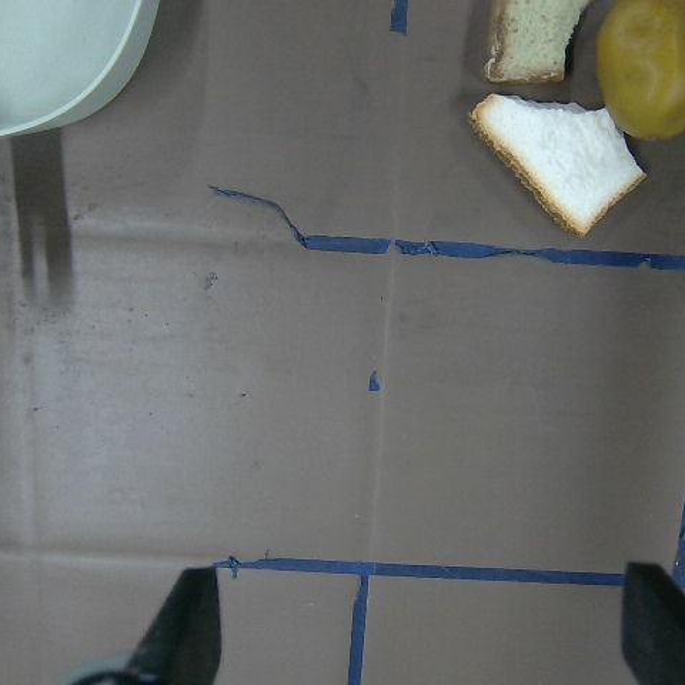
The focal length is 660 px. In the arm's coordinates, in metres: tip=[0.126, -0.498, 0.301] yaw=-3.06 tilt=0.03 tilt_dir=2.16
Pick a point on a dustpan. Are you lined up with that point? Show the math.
Dustpan: pixel (0, 67)
Where the gripper would land: (381, 364)
Offset right in the image ≈ -0.240 m
Offset up in the image ≈ 0.202 m
Image right, in the arm's axes = (cos(yaw), sin(yaw)) = (cos(-3.06), sin(-3.06)) = (-0.997, -0.082)
Image up, in the arm's axes = (-sin(yaw), cos(yaw)) = (0.082, -0.997)
Move = offset right × image right + offset up × image up = -0.240 × (-0.997, -0.082) + 0.202 × (0.082, -0.997) = (0.256, -0.182) m
Target = tip + move = (0.126, -0.498) + (0.256, -0.182) = (0.382, -0.680) m
Distance to move = √(0.256² + (-0.182)²) = 0.314 m
Lined up (within 0.02 m)? 0.314 ≥ 0.02, so no
